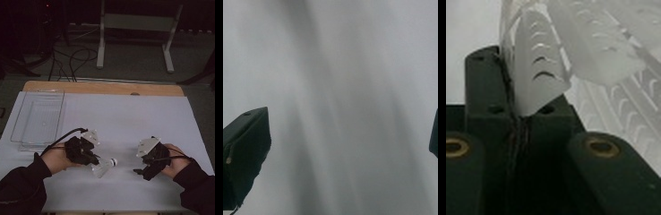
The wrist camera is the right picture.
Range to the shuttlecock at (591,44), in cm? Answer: In camera coordinates, the shuttlecock at (591,44) has a depth of 8.9cm.
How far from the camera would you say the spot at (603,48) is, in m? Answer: Looking through the camera, the spot at (603,48) is about 0.088m away.
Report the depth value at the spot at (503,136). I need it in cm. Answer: The camera is separated from the spot at (503,136) by 8.3cm.
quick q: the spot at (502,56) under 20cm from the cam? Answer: yes
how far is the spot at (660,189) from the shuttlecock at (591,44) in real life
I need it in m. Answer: distance from the shuttlecock at (591,44) to the spot at (660,189) is roughly 0.033m
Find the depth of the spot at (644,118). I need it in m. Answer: The depth of the spot at (644,118) is 0.113m.
